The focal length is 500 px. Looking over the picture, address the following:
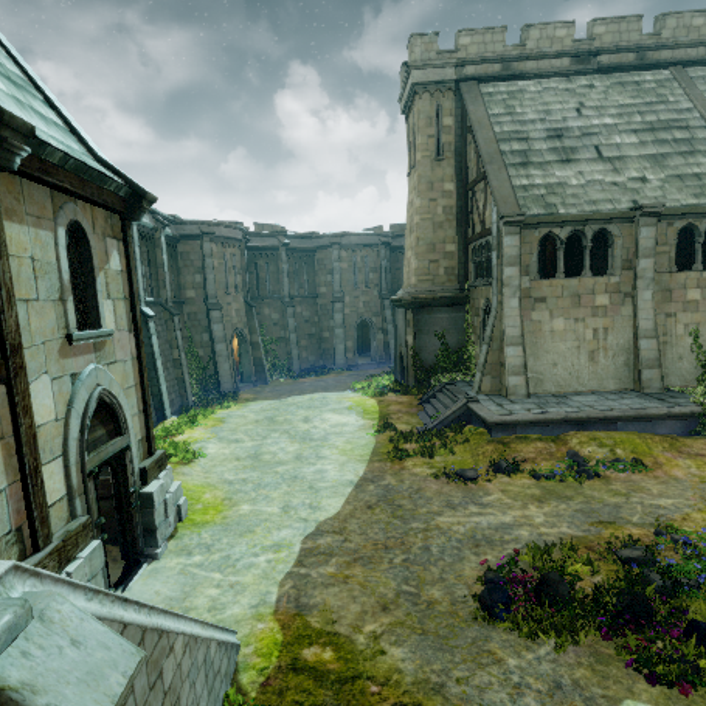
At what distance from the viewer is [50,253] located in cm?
757

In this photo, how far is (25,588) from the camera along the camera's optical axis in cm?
262

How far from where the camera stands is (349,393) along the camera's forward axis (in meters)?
27.3

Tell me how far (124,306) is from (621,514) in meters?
12.0

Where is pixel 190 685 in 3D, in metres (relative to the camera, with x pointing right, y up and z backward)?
(-1.73, -3.52, -4.91)

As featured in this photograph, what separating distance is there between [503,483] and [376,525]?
14.2 ft

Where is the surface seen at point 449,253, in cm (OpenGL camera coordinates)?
(458, 474, -2502)

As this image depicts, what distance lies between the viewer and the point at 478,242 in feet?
75.0

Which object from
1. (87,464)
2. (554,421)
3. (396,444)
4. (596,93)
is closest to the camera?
(87,464)

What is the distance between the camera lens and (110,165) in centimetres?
994

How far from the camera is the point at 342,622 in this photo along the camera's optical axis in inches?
308

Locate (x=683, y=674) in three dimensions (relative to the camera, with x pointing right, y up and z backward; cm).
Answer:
(432, -424, -658)

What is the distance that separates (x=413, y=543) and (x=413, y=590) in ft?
5.67

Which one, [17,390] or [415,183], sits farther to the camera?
[415,183]

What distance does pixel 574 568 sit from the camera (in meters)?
8.46

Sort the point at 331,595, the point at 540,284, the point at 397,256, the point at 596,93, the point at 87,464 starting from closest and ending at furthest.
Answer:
the point at 87,464
the point at 331,595
the point at 540,284
the point at 596,93
the point at 397,256

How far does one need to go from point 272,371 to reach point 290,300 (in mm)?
6259

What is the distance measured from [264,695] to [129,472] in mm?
5137

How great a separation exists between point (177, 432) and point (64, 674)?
17.4m

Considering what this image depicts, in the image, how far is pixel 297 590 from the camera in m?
8.76

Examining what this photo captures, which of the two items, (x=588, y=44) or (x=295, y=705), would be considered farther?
(x=588, y=44)

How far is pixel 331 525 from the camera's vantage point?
37.4ft

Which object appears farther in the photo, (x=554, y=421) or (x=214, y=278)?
(x=214, y=278)
